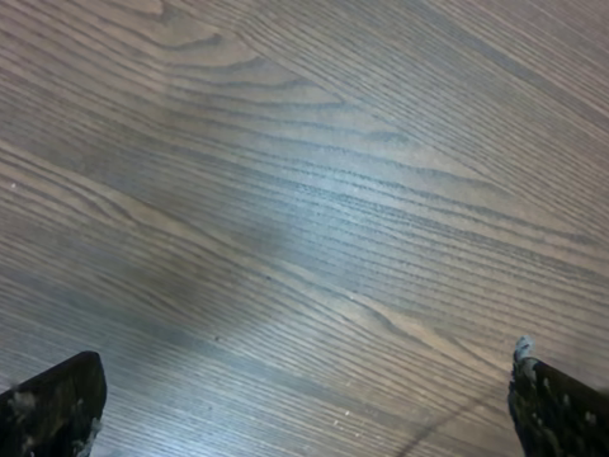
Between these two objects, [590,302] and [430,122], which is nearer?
[430,122]

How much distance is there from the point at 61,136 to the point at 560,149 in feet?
1.188

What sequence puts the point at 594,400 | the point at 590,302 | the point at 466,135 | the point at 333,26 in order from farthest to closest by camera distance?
the point at 590,302 > the point at 466,135 > the point at 333,26 > the point at 594,400

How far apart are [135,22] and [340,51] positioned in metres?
0.135

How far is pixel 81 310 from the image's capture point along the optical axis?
26.9cm

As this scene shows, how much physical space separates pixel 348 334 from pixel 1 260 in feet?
0.762

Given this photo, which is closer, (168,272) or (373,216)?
(168,272)

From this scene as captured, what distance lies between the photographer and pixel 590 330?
34.0cm

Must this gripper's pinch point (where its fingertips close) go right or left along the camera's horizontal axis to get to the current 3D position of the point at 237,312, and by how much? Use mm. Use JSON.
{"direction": "left", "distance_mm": 47}

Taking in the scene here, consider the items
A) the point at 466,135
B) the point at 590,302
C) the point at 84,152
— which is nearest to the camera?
the point at 84,152

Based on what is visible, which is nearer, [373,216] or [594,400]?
[594,400]

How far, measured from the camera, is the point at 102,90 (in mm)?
262

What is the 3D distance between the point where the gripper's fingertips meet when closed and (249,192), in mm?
200

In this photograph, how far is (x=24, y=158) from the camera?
0.257 m

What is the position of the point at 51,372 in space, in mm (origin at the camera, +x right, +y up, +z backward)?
(-48, -28, -79)

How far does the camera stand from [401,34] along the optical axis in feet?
0.963

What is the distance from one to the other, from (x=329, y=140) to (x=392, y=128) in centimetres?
4.8

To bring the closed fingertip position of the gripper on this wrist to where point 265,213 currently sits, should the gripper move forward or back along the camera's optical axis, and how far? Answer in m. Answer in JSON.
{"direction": "forward", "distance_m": 0.190}

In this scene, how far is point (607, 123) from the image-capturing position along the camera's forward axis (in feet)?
1.079

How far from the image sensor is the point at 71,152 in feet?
0.857

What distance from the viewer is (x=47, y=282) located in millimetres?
264

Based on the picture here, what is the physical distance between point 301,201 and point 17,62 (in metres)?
0.195

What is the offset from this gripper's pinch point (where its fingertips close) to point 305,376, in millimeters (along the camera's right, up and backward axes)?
(-1, -73, -203)

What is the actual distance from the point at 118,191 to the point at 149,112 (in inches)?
2.14

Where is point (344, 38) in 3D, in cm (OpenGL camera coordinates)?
(2.8, 13.2, -28.7)

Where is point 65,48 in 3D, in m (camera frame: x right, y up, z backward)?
(-0.148, 0.111, -0.257)

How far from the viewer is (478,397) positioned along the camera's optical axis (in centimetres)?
32.5
